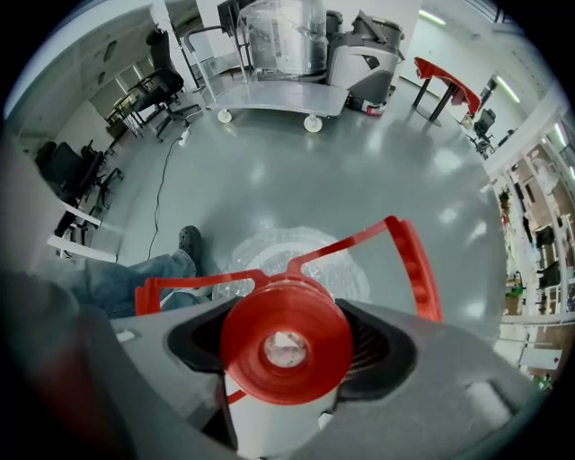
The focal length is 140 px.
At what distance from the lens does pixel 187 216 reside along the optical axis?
2.223 ft

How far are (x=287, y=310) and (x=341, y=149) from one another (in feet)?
3.174

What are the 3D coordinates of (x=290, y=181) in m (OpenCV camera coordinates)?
(0.020, -0.268, 0.699)

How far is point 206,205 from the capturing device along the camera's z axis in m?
0.688

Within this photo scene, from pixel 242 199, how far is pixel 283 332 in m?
0.689

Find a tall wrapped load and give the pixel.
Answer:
(278,31)

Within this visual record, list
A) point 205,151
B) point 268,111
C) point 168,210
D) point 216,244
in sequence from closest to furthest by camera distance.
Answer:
point 216,244 → point 168,210 → point 205,151 → point 268,111

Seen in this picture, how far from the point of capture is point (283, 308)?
0.076 metres

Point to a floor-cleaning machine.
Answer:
(365, 45)

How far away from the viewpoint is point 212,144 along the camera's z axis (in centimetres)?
87.2

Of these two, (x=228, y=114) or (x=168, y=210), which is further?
(x=228, y=114)

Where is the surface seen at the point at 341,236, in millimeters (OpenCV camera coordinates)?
(249, 25, 592)

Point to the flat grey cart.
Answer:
[269, 96]

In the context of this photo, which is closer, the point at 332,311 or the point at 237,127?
the point at 332,311

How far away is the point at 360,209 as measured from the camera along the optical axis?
0.628 m

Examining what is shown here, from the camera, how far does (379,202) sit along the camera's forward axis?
2.090 feet

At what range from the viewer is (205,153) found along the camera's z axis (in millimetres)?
845

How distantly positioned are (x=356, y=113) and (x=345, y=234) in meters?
1.194

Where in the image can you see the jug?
(337, 271)

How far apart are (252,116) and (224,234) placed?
1.075m

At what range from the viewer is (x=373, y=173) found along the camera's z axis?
698 millimetres
